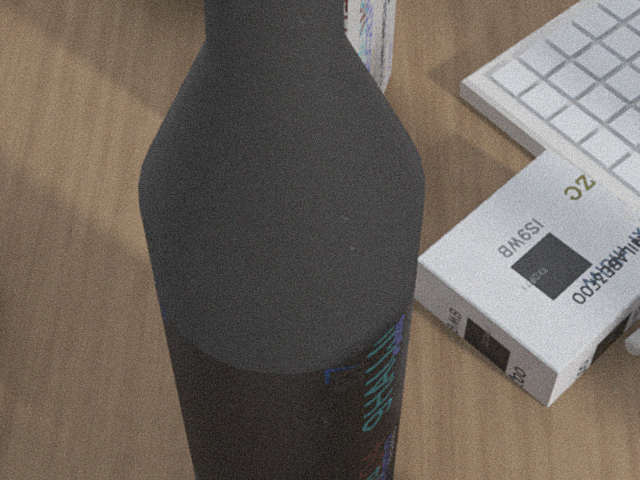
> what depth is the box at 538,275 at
~488 millimetres
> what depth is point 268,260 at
~289 millimetres
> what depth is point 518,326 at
~474 millimetres
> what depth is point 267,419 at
~347 millimetres
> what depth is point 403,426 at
~482 millimetres
